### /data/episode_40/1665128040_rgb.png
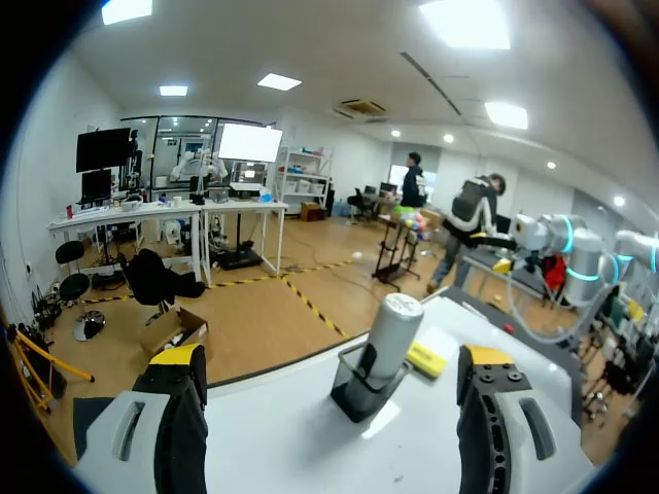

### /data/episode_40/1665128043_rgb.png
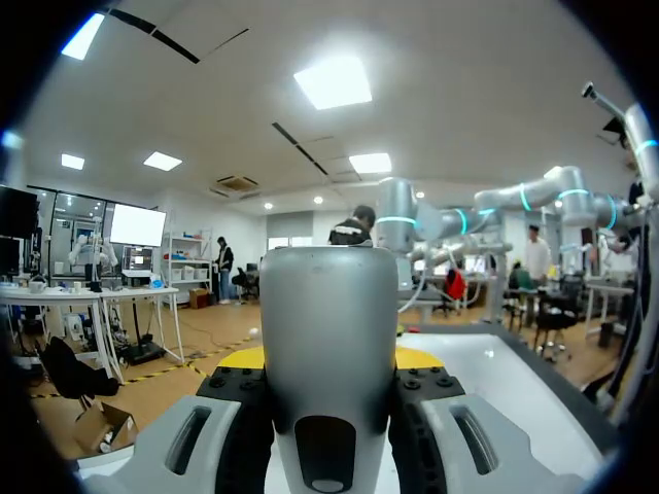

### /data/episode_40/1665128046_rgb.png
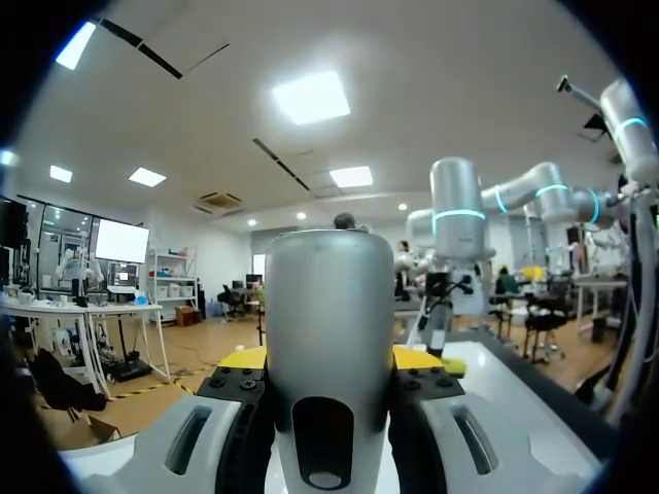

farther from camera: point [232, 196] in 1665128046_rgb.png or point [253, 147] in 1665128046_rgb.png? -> point [232, 196] in 1665128046_rgb.png
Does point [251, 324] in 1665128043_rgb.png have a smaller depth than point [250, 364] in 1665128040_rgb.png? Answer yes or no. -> no
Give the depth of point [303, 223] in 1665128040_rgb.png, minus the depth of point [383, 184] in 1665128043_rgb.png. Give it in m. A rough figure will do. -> 3.8 m
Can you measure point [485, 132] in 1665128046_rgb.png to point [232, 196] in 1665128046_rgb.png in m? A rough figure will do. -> 4.3 m
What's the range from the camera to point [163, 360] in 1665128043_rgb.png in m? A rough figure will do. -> 1.5 m
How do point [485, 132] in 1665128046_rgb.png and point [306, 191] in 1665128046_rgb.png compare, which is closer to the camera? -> point [485, 132] in 1665128046_rgb.png
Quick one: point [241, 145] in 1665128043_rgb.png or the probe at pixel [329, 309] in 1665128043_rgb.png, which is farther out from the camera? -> point [241, 145] in 1665128043_rgb.png
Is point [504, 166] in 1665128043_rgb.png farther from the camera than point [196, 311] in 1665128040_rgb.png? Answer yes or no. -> yes
